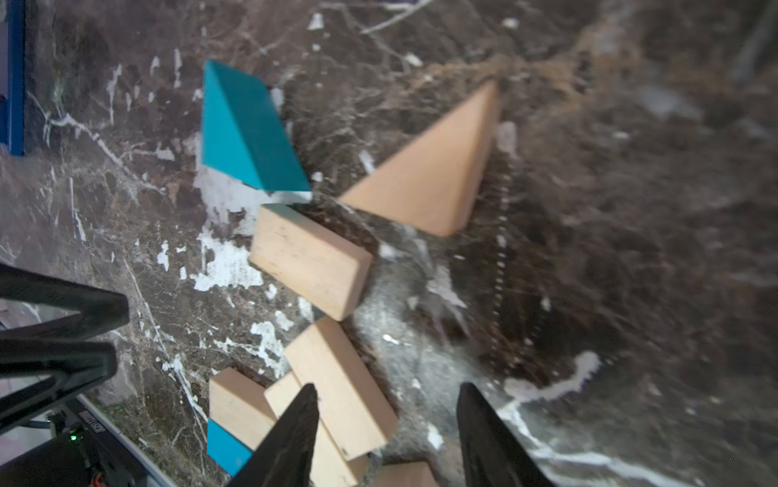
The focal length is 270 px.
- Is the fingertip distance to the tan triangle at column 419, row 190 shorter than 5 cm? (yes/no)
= no
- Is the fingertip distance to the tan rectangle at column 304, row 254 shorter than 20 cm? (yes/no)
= yes
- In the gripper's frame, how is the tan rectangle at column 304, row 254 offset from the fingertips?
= left: 3.8 cm, up: 2.9 cm, forward: 4.6 cm
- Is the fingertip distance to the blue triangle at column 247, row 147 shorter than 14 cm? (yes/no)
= yes
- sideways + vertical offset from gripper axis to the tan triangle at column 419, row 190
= right: 0.9 cm, up: 6.5 cm
